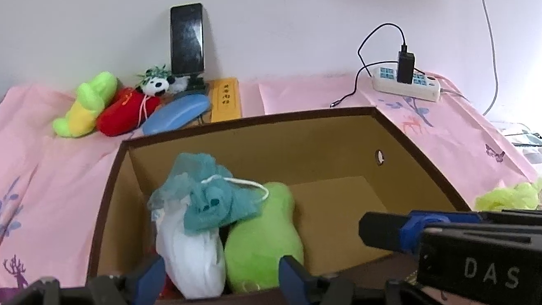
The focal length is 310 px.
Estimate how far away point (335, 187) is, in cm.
40.0
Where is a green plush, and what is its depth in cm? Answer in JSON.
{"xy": [257, 242], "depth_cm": 25.3}
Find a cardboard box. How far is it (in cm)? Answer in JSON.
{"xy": [344, 164], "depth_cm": 39.9}
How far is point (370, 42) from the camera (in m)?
0.634
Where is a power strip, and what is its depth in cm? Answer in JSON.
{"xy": [424, 87], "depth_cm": 56.3}
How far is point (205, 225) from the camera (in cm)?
25.6
